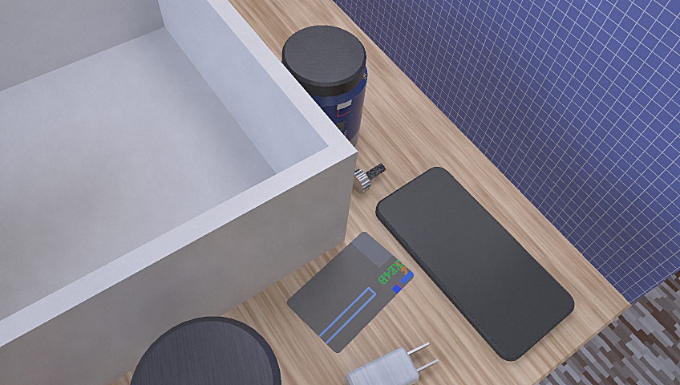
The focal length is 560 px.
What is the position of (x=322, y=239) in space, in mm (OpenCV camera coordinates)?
(-13, 34, 409)

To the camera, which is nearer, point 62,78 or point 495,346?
point 495,346

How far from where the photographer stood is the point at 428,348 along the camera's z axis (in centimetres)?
39.8

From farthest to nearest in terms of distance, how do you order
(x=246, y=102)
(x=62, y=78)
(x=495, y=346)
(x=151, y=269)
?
(x=62, y=78)
(x=246, y=102)
(x=495, y=346)
(x=151, y=269)

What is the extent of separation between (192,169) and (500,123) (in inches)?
17.23

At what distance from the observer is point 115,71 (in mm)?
513

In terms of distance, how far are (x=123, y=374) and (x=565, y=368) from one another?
1.17 meters

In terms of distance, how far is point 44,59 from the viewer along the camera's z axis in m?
0.50

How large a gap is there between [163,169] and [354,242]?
17.0 centimetres

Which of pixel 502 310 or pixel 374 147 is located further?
pixel 374 147

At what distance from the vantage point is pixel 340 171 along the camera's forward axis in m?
0.34

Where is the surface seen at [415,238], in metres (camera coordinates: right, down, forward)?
(0.059, 0.036, 0.435)

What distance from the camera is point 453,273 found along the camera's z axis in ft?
1.38

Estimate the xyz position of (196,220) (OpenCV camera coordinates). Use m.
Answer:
(-0.079, 0.016, 0.306)

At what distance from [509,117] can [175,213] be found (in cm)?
45.7

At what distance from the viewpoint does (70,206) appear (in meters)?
0.44

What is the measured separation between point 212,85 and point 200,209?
124 millimetres

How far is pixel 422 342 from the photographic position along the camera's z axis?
400mm

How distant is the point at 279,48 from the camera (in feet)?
1.79

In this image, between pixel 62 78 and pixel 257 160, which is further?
pixel 62 78

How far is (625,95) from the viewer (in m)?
0.56

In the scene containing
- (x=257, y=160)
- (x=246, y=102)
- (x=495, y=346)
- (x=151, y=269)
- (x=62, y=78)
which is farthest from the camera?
(x=62, y=78)

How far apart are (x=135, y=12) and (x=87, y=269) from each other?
0.25 meters
